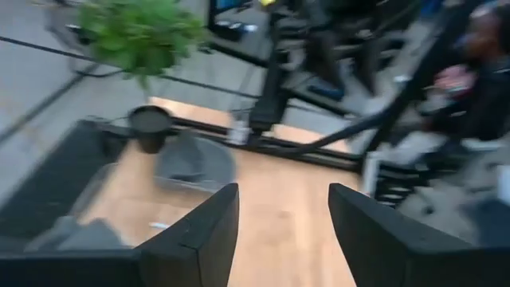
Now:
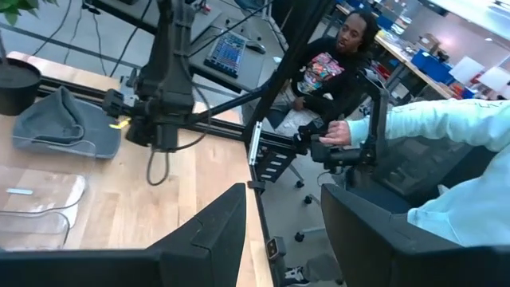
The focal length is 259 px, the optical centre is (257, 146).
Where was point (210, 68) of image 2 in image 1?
[314, 95]
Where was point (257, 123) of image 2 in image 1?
[372, 153]
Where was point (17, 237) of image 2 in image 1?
hidden
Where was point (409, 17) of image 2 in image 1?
out of view
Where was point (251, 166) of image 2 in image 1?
hidden
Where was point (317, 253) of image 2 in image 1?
out of view
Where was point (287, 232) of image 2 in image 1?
hidden
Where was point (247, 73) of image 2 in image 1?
[352, 96]
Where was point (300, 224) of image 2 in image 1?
hidden
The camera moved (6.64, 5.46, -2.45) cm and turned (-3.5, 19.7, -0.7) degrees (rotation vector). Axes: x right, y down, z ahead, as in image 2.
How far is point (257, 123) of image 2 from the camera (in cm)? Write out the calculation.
Match in image 1: (372, 153)
Lens distortion: small
Corrected for the turn = (372, 153) rotated by (3.5, -19.7, 0.7) degrees = (276, 138)
Parallax in x = 276 − 257 = 19 px
Pixels from centre = 276 − 257 = 19 px
Depth = (focal length × move right − pixels from centre × move ahead) / parallax = (259 × 6.64 − 19 × (-2.45)) / 19 = (1719.76 − (-46.55)) / 19 = 1766.31 / 19 = 93.0 cm
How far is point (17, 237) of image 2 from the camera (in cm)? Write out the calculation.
Match in image 1: hidden, so can't triangulate
Estimated depth ≈ 47.1 cm
